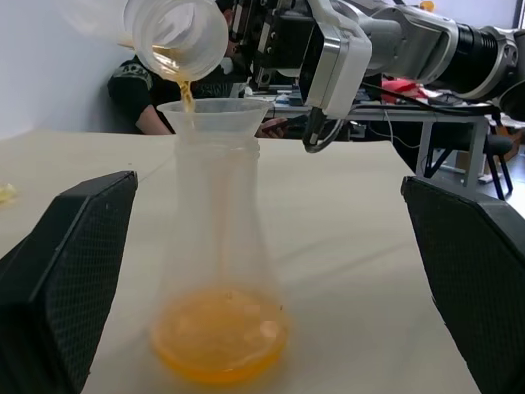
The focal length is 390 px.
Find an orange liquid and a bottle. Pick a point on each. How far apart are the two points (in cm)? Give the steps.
Orange liquid: at (218, 336), depth ≈ 24.4 cm
Bottle: at (174, 25), depth ≈ 22.3 cm
Difference across the image ≈ 19.1 cm
Depth difference = 24.4 − 22.3 = 2.1 cm
Straight-line distance = √(difference across the image² + depth difference²) = √(19.1² + 2.1²) = 19.2 cm
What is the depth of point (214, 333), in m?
0.246
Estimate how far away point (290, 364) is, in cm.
22.7
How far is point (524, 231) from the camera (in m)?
0.066
